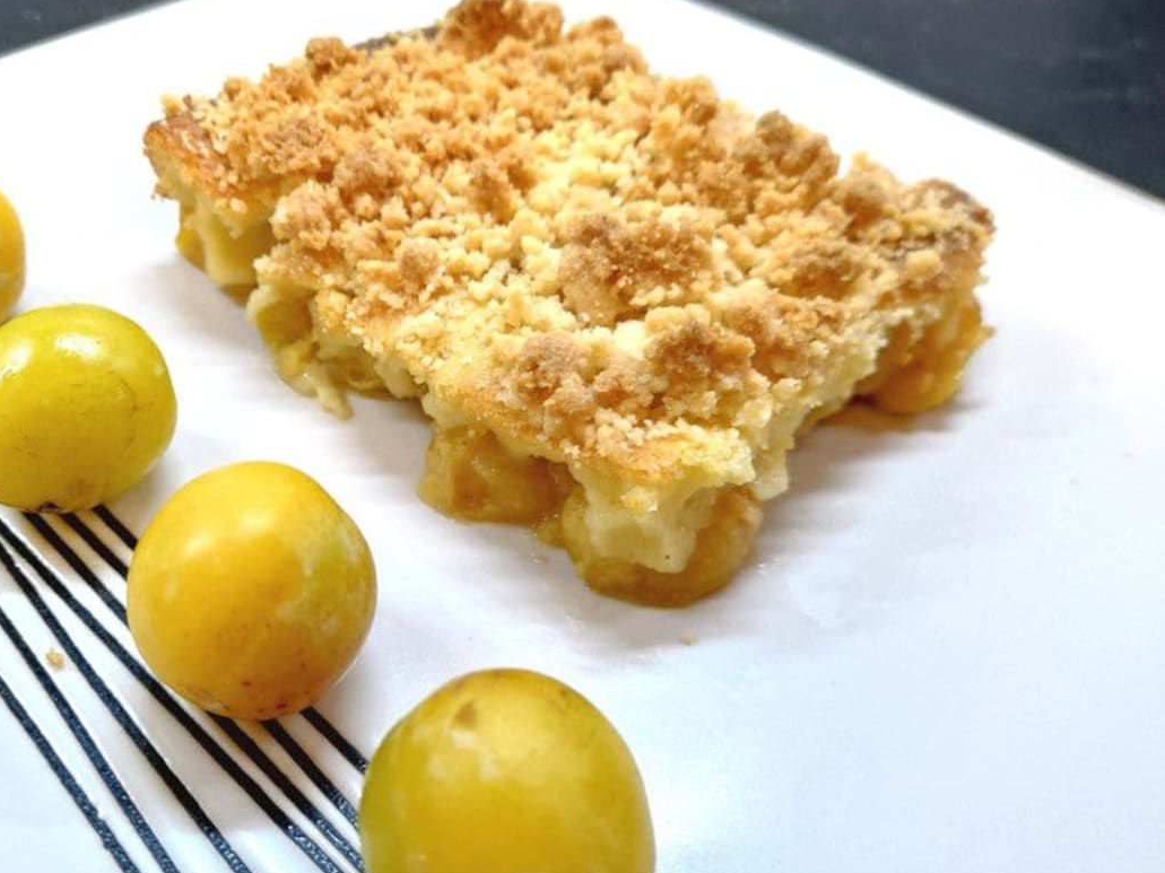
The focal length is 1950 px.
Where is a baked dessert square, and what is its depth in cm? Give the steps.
Position in the image: (575, 276)
Edge pixels: (146, 141), (950, 393)
Size in pixels = √((950 − 146)² + (393 − 141)²) = 843 px
Physical size ≈ 10.0 cm
Depth = focal length × physical size / size in pixels = 1950 × 10.0 / 843 = 23.1 cm
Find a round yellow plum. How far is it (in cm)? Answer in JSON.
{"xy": [510, 834], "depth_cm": 17.2}
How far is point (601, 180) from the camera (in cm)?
23.8
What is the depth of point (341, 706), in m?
0.204
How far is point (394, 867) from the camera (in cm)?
17.6
